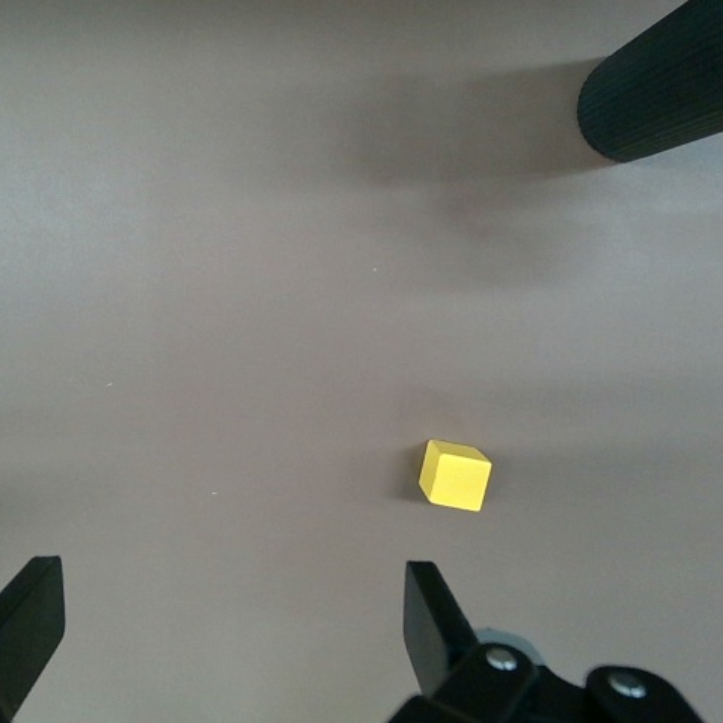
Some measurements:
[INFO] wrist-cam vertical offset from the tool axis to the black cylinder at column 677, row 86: up 22.2cm
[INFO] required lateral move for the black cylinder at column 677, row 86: right
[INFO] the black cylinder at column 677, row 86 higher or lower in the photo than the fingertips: higher
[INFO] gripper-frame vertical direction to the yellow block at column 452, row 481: down
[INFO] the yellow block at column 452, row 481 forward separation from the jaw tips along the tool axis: 36.3cm
